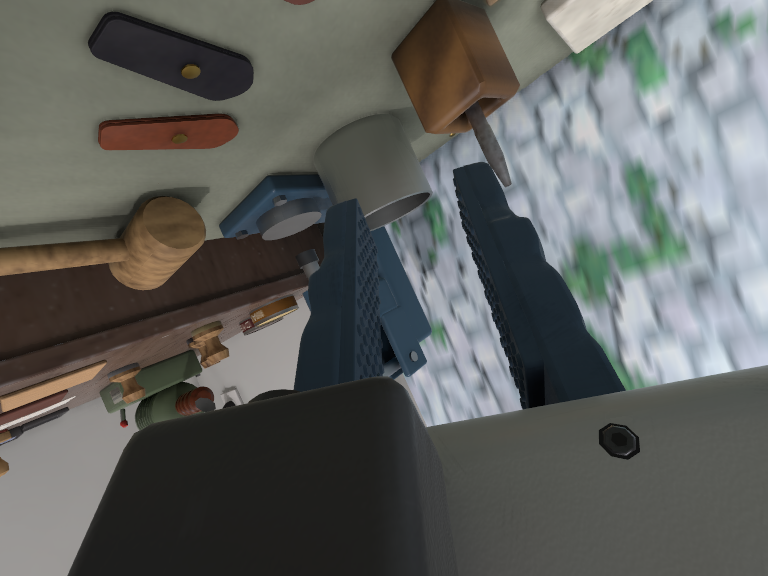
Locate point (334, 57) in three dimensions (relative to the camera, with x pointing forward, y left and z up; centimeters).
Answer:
(23.4, 3.0, 14.0)

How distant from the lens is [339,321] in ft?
0.29

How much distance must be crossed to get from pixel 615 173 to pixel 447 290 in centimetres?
24.1

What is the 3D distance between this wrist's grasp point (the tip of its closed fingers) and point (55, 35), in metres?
0.14

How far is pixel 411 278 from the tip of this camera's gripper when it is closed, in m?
0.44

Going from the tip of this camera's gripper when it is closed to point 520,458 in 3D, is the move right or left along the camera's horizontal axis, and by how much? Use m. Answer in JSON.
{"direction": "right", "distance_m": 0.022}

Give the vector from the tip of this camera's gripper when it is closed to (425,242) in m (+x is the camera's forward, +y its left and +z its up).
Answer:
(0.407, -0.063, 0.041)

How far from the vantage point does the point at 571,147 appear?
0.41 metres

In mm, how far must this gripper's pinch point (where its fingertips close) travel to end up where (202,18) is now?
126

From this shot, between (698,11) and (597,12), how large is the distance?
4.47 inches

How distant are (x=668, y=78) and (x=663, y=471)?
0.44 meters

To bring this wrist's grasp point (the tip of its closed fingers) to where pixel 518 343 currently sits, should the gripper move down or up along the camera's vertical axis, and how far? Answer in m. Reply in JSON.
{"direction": "down", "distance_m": 0.033}

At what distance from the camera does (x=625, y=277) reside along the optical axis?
1.349 ft

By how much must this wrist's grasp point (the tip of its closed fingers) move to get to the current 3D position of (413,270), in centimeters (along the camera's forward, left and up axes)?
(43.2, -4.8, 0.3)

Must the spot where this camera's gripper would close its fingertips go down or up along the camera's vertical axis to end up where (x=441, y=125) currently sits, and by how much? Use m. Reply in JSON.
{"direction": "up", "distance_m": 0.081}

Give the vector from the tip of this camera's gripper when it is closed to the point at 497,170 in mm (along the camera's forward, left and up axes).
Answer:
(114, -78, 53)

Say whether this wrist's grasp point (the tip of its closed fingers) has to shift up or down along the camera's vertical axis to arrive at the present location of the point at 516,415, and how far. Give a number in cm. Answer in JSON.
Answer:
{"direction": "down", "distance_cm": 4.1}

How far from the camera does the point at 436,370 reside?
586mm

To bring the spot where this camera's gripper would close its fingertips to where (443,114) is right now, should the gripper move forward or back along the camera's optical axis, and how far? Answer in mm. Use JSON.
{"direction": "forward", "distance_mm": 106}

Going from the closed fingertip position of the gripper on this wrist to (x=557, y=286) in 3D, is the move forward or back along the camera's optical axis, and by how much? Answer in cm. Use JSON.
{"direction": "back", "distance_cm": 5.8}
